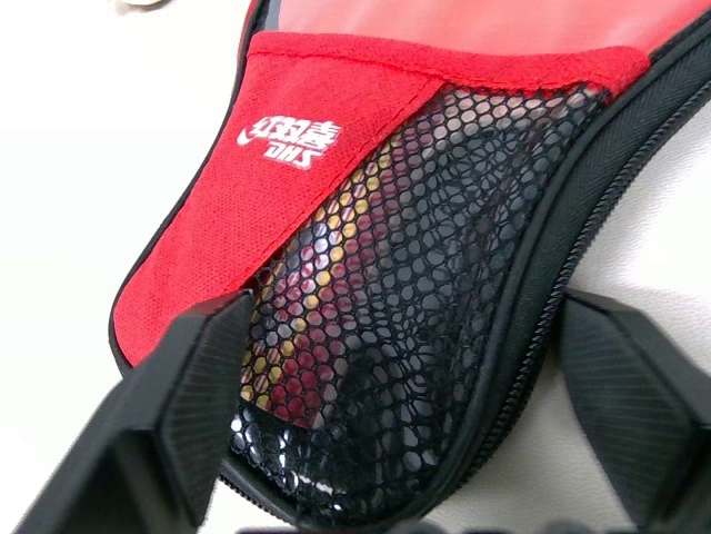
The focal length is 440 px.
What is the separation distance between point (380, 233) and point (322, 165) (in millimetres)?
27

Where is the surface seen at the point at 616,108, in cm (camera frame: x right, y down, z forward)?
(5.4, -3.2, 8.9)

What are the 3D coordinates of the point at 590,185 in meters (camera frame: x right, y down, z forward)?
(0.047, -0.016, 0.086)

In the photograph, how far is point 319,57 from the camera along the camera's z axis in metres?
0.14

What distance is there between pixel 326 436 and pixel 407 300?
3.3 centimetres

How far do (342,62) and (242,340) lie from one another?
88mm

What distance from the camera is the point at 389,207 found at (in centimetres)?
10.5

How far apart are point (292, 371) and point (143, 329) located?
0.176 ft

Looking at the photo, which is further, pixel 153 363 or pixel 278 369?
pixel 278 369

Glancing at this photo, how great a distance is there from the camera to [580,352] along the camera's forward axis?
0.267 ft

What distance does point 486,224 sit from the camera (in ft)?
0.30

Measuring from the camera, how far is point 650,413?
0.07 meters

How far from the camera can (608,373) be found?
7.5cm

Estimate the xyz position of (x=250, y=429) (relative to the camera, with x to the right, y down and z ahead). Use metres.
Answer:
(-0.022, 0.037, 0.098)

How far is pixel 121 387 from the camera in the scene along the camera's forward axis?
64mm

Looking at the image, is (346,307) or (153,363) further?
(346,307)

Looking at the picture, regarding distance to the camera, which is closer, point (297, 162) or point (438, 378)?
point (438, 378)

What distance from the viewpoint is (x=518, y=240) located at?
0.09 metres

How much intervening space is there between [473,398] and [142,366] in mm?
57

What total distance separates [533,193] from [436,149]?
2.9 centimetres

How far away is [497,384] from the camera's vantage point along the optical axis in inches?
3.21
